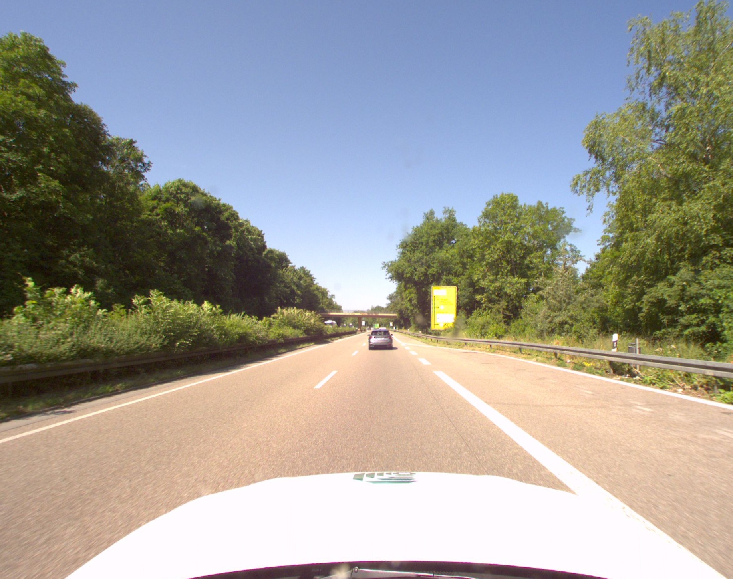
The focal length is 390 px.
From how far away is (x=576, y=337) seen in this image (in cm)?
1782

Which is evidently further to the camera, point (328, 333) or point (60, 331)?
point (328, 333)

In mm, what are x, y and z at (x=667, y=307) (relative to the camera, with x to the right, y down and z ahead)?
(10381, 618, 12995)

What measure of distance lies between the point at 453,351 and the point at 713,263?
1377 cm

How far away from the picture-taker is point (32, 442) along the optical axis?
525 centimetres

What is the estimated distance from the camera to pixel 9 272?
2600 cm

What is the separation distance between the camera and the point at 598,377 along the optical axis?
11.2m

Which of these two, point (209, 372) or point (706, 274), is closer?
point (706, 274)

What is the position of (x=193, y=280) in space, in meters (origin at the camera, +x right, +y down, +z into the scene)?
(-24.69, -1.16, 56.58)

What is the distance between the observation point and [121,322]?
1060 cm

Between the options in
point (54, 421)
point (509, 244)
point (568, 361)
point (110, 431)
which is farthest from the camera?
point (509, 244)

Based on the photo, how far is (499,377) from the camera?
450 inches

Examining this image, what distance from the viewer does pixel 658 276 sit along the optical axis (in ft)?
44.2

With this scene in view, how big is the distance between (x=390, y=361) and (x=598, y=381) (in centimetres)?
908

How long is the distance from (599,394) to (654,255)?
788 cm

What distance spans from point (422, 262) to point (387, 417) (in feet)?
145

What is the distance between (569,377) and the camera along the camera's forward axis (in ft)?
36.5

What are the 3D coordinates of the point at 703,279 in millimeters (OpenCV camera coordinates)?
(11226, -318, 12607)

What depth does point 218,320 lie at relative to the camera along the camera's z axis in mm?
15916

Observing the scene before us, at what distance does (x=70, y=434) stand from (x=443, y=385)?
7645 millimetres

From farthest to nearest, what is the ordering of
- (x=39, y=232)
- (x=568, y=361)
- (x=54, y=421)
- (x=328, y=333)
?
1. (x=328, y=333)
2. (x=39, y=232)
3. (x=568, y=361)
4. (x=54, y=421)

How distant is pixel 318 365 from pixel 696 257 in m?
13.7

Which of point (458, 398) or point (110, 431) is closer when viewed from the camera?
point (110, 431)
